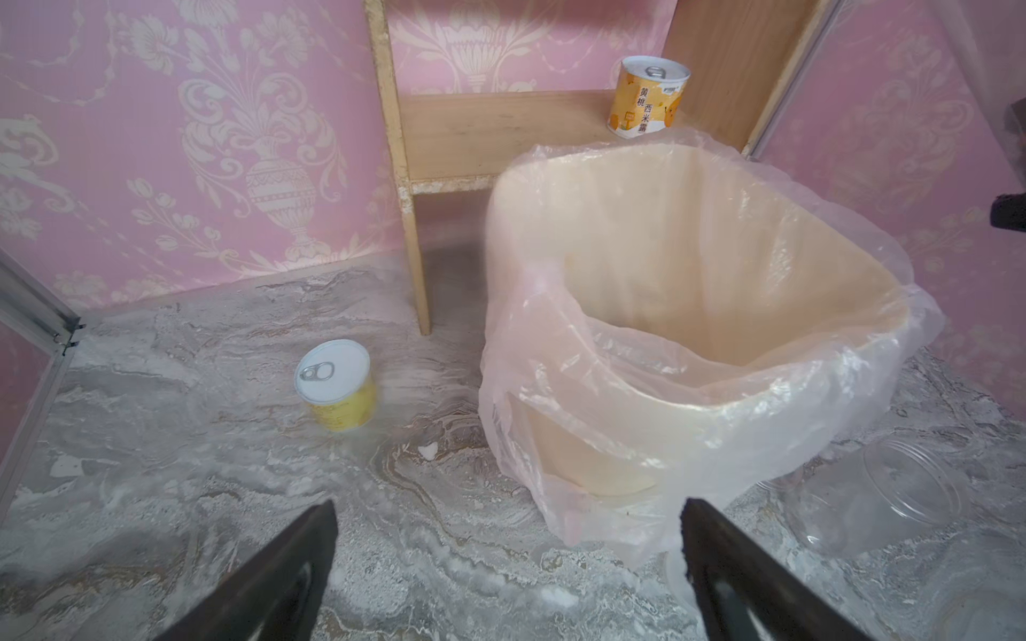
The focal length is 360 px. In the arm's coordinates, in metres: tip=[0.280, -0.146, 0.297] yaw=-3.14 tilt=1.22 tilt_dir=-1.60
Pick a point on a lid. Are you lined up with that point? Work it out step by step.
Lid: at (333, 370)
Spot straight below the gripper: (480, 623)
Offset right in the image ≈ -0.167 m
Offset up in the image ≈ 0.191 m
Image right, in the arm's axes = (cos(yaw), sin(yaw)) = (cos(-3.14), sin(-3.14)) = (-1.000, -0.002)
Image up, in the arm's axes = (-sin(yaw), cos(yaw)) = (0.002, -1.000)
Move = offset right × image right + offset up × image up = -0.167 × (-1.000, -0.002) + 0.191 × (0.002, -1.000) = (0.167, -0.191) m
Target = tip + move = (0.280, -0.146) + (0.167, -0.191) = (0.447, -0.337) m
Length of the move = √(0.167² + (-0.191)²) = 0.254 m
Lined up (within 0.02 m)? 0.254 ≥ 0.02, so no
